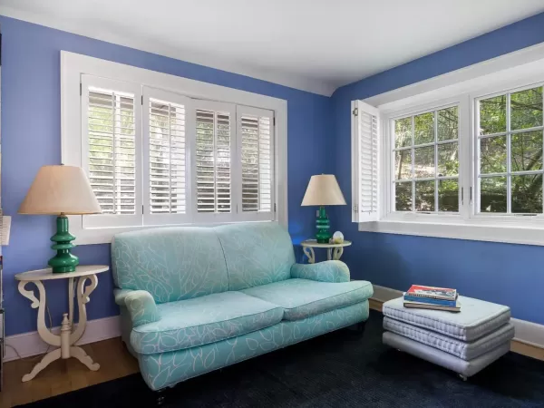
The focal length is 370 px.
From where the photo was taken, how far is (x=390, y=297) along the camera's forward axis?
3.71 meters

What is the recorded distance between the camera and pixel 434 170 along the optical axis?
350 cm

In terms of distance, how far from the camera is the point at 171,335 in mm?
2047

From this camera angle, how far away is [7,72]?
2628 mm

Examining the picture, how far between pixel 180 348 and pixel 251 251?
1262 mm

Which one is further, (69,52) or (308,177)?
(308,177)

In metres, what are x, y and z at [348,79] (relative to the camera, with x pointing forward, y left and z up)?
(4.00, -0.83, 1.35)

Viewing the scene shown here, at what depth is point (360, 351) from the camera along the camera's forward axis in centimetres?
264

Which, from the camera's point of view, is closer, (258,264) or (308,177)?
(258,264)

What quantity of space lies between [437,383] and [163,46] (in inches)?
126

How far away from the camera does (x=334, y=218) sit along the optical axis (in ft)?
14.2

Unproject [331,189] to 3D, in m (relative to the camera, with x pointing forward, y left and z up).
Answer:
(3.60, -0.58, 0.14)

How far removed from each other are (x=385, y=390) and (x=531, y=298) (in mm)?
1458

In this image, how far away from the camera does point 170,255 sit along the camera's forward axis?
2.85 m

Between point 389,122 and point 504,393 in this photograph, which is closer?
point 504,393

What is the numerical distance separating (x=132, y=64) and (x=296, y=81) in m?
1.69

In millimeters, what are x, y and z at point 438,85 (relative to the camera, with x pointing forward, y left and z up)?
(3225, -1467, 1041)

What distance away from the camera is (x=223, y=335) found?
7.23 ft

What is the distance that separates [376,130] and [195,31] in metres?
1.99

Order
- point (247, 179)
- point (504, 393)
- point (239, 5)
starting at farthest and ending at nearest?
point (247, 179) → point (239, 5) → point (504, 393)

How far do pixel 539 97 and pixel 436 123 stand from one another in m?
0.85

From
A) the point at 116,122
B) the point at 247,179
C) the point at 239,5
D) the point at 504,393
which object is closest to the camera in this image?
the point at 504,393

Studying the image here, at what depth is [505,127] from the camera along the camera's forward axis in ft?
9.87
